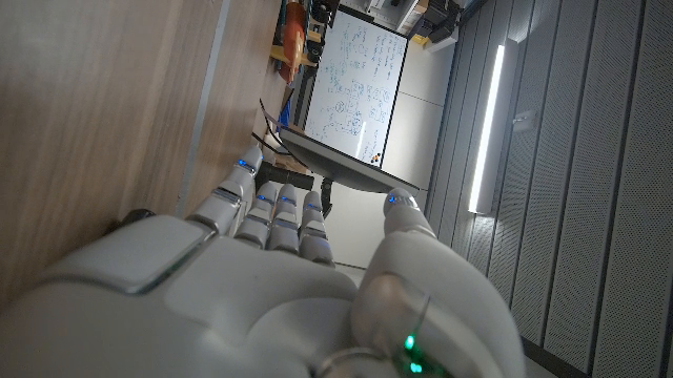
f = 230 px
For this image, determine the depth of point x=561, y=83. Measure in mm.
approx. 1364 mm

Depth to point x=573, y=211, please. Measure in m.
approx. 1.196 m

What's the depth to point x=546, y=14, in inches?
approx. 60.4 in

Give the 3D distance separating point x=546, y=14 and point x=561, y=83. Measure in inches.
approx. 20.9 in

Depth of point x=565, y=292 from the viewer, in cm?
approx. 116.8 cm

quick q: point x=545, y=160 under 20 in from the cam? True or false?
false

